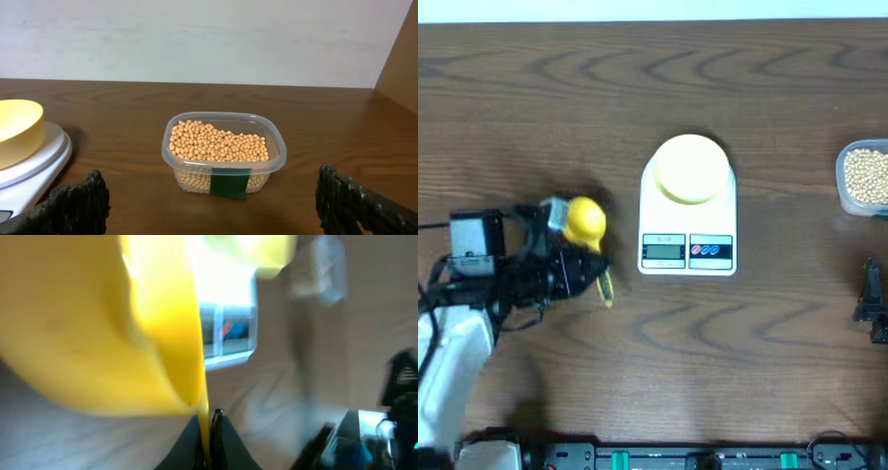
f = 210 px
[INFO] the soybeans at <219, 144> left-right offset from the jaws: 0.016 metres right
[INFO] jaw tips to the soybeans at <219, 144> forward along the tool axis: 0.183 metres
